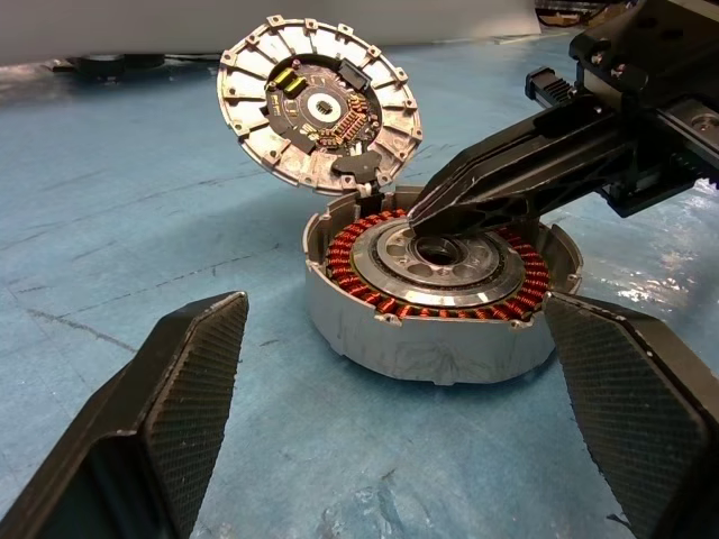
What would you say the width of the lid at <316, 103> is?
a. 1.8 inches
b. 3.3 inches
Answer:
b
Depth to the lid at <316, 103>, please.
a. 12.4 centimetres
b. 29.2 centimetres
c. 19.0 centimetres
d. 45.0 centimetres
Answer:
c
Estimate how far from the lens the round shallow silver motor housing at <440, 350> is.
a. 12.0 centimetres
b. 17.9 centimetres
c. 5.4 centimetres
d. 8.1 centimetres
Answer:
a
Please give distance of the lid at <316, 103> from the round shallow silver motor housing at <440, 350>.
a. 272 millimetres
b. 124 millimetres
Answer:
b
